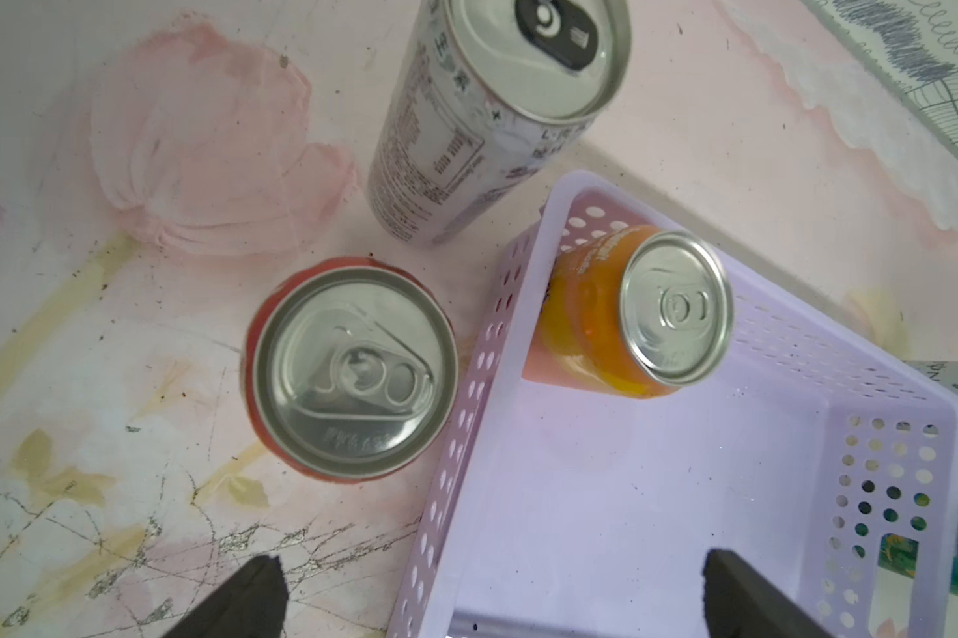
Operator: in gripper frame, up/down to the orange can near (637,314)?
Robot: up 0.022m
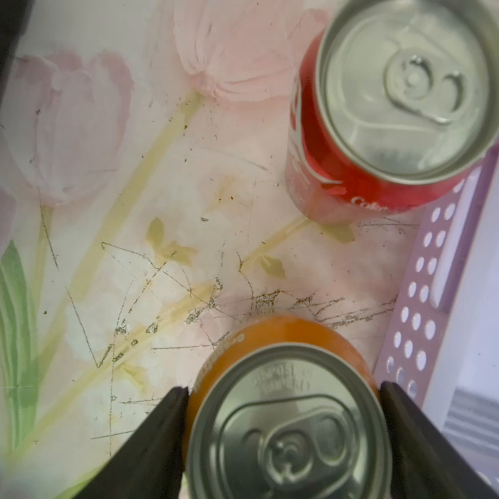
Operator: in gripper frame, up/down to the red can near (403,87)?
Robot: up 0.089m
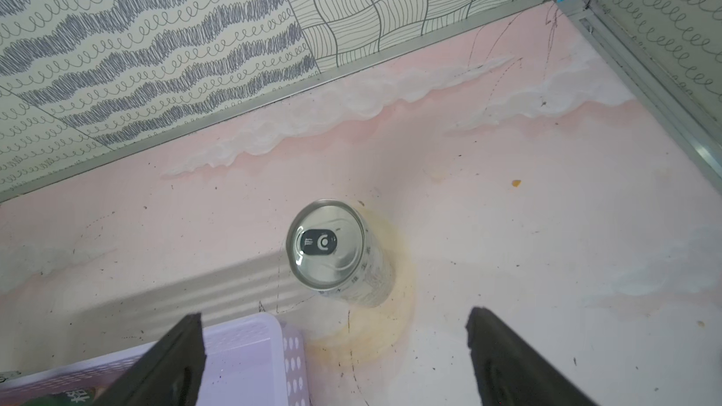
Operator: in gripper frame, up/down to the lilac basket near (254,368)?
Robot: down 0.225m
